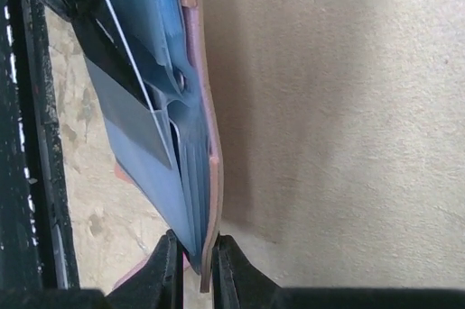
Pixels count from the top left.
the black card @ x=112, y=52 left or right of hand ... Left
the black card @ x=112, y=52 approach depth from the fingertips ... 2 cm
